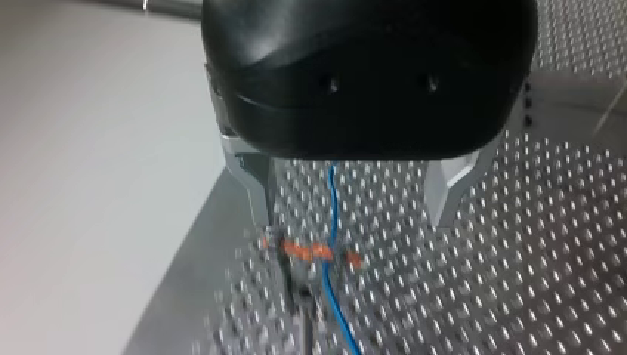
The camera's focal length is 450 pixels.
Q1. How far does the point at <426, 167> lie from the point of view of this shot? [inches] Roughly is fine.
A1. 17

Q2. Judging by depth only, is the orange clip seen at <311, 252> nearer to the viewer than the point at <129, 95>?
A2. Yep.

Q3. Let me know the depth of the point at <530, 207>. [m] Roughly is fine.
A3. 0.41

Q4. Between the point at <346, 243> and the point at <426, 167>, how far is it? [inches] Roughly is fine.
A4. 5

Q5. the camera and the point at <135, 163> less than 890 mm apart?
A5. Yep.

